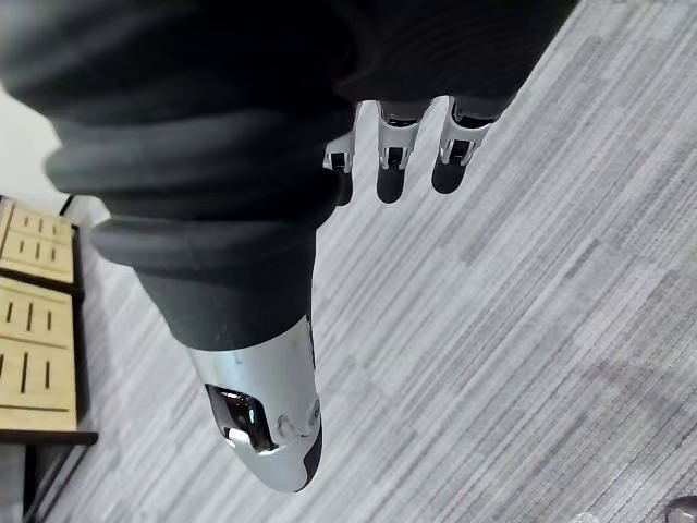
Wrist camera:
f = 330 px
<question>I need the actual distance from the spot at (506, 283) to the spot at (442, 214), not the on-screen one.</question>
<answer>229 millimetres</answer>
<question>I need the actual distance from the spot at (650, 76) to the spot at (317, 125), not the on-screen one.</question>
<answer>903 millimetres</answer>
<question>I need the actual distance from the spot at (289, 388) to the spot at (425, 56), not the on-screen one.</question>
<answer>76 millimetres</answer>
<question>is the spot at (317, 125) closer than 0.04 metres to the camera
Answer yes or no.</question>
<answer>no</answer>
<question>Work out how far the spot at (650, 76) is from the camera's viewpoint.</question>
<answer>619 millimetres</answer>
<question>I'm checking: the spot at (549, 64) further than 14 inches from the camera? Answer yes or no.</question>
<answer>yes</answer>
